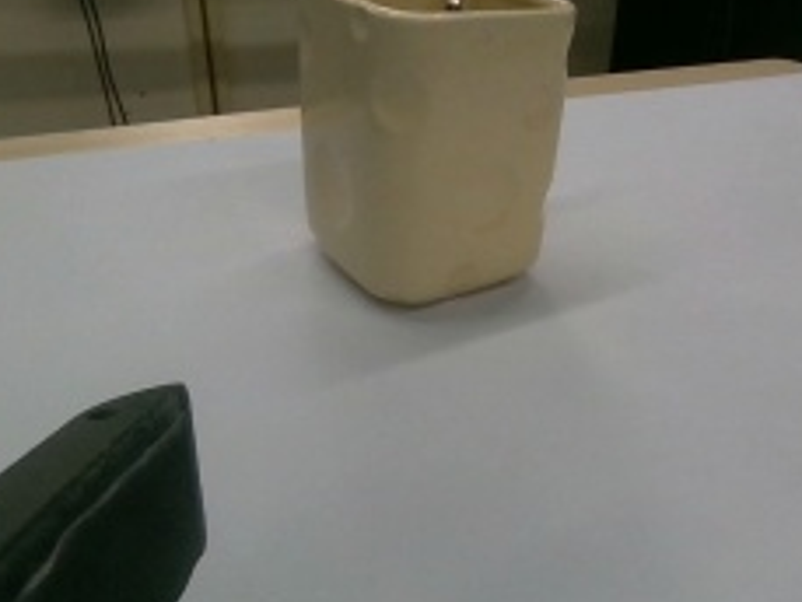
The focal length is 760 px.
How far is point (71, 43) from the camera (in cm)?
126.5
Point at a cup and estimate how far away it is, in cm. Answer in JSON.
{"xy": [429, 82], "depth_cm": 24.1}
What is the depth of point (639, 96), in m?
0.553
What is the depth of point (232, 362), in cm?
26.5
